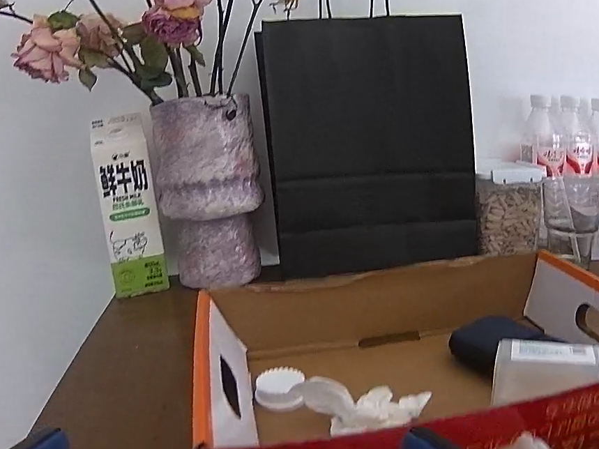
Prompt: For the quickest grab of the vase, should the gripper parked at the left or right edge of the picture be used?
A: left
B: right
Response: A

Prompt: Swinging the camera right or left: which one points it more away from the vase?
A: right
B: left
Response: A

